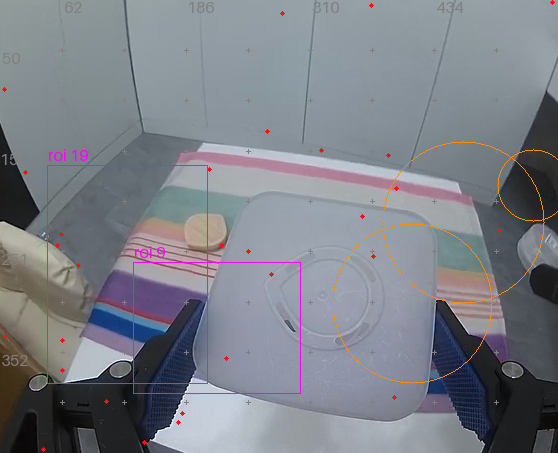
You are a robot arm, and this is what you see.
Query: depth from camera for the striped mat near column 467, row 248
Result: 45.4 centimeters
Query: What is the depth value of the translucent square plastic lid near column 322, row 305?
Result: 10.4 centimeters
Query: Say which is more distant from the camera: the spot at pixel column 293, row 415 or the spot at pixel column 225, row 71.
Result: the spot at pixel column 225, row 71
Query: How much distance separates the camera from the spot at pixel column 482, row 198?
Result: 119.8 centimeters
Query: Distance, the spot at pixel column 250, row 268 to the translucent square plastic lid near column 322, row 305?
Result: 3.0 centimeters
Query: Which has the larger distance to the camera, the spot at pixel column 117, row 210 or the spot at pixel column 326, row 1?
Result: the spot at pixel column 117, row 210
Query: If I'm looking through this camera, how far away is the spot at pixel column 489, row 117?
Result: 95.5 centimeters
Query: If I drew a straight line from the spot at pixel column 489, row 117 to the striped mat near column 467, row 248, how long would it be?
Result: 82.6 centimeters
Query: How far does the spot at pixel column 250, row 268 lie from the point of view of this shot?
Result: 11.7 centimeters
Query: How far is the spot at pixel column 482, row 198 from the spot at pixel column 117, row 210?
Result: 153.9 centimeters
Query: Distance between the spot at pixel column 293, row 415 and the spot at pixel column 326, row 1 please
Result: 116.9 centimeters
